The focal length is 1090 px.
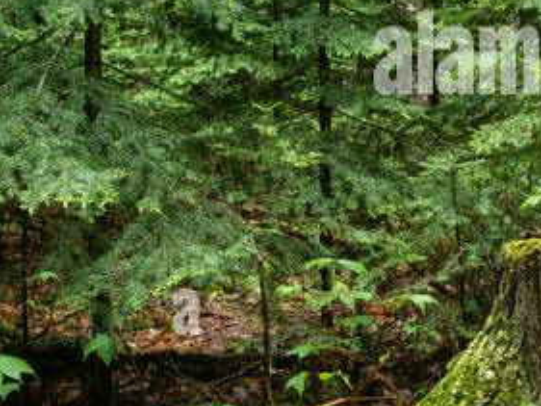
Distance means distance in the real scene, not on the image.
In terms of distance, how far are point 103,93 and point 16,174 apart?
95 centimetres

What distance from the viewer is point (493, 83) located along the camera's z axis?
8.35 m

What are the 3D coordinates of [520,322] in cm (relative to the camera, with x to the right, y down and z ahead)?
(153, 73, 649)

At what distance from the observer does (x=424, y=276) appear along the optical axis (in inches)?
424

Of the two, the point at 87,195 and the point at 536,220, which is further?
the point at 536,220

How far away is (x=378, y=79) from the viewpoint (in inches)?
348

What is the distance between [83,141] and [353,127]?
290cm

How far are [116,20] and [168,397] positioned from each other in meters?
3.40

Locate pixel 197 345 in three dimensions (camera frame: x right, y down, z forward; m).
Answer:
(-0.60, 1.30, 10.38)

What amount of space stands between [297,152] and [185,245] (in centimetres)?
148

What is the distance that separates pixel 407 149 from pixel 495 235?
1211mm

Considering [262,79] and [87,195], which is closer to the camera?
[87,195]

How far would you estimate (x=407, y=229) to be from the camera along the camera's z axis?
998cm

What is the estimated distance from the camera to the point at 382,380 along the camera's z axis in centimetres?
933

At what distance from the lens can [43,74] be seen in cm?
791

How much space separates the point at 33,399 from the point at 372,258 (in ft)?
10.3

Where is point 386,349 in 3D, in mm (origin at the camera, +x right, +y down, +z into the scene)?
(1064, 1294, 9708)

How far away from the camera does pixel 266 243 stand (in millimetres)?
8353

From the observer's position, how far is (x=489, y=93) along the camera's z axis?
8995mm

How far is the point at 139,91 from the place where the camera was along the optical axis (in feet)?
31.4
